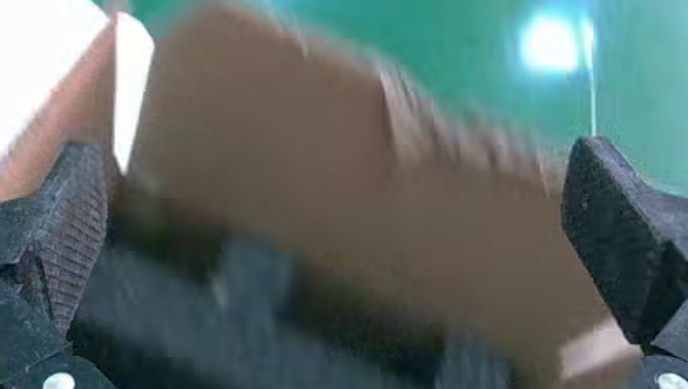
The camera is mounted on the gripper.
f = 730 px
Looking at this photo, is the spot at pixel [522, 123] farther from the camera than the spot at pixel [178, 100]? yes
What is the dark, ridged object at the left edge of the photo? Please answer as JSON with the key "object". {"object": "gripper finger"}
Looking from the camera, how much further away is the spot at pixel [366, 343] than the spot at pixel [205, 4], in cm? 12.5 cm
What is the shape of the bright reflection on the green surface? The bright reflection is roughly round.
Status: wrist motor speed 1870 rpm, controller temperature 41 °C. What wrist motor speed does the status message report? The reported wrist motor speed is 1870 rpm.
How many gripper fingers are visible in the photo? Two gripper fingers are visible.
